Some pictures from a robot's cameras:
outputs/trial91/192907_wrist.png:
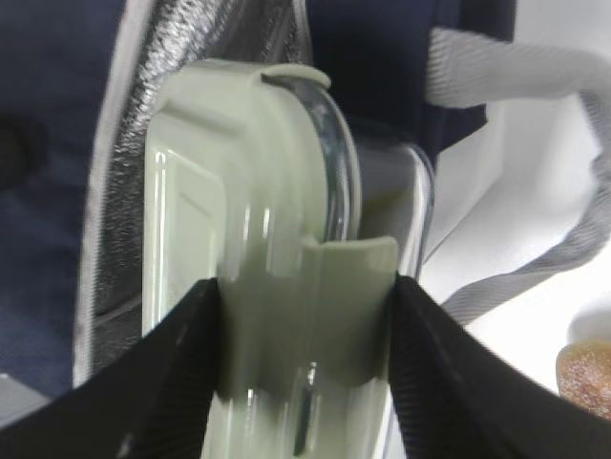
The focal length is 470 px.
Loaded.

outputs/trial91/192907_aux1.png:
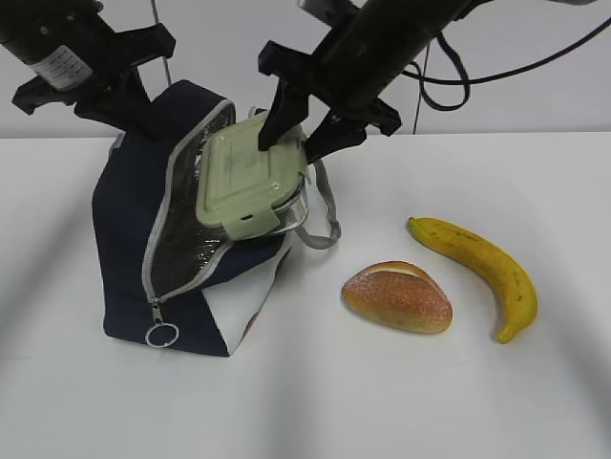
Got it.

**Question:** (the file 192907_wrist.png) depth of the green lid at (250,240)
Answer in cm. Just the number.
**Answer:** 10

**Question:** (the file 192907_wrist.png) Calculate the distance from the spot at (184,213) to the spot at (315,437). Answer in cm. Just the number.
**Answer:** 7

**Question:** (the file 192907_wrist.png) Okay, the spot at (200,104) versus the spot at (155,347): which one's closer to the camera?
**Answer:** spot at (155,347)

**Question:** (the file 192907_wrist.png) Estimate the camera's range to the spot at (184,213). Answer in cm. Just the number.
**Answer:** 13

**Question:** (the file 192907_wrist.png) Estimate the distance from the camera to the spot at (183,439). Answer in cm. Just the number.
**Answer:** 9

